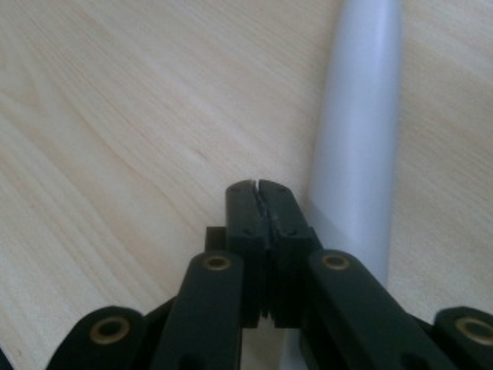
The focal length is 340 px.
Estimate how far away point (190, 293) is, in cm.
6.1
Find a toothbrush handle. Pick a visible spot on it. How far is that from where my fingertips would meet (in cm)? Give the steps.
Where the fingertips would meet: pixel (250, 204), depth ~ 11.2 cm
Toothbrush handle: pixel (358, 131), depth ~ 11.4 cm
Ahead = object depth - fingertip depth = 11.4 - 11.2 = 0.2 cm
Right of the fingertips ~ 3.7 cm
Down from the fingertips ~ -2.5 cm
Distance = sqrt(ahead**2 + right**2 + down**2) = sqrt(0.2**2 + 3.7**2 + (-2.5)**2) = 4.5 cm
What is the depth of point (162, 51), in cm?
14.9
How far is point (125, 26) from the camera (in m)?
0.156
